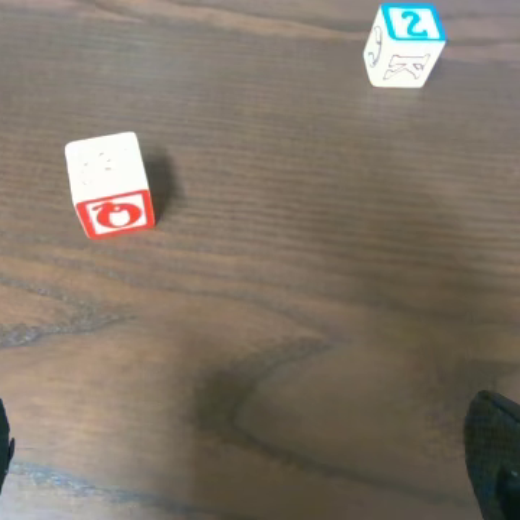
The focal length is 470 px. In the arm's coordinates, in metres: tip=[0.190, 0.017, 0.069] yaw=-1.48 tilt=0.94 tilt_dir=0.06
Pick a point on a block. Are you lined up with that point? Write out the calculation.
Block: pixel (405, 44)
Spot straight below the gripper: (219, 467)
Offset right in the image: about 0.089 m
Offset up in the image: about 0.192 m
Image right, in the arm's axes = (cos(yaw), sin(yaw)) = (cos(-1.48), sin(-1.48)) = (0.091, -0.996)
Image up, in the arm's axes = (-sin(yaw), cos(yaw)) = (0.996, 0.091)
Move = offset right * image right + offset up * image up = 0.089 * (0.091, -0.996) + 0.192 * (0.996, 0.091) = (0.199, -0.071) m
Goal = tip + move = (0.190, 0.017) + (0.199, -0.071) = (0.389, -0.054) m
Length of the move = sqrt(0.199^2 + (-0.071)^2) = 0.211 m
Lined up (within 0.02 m)? 0.211 >= 0.02, so no
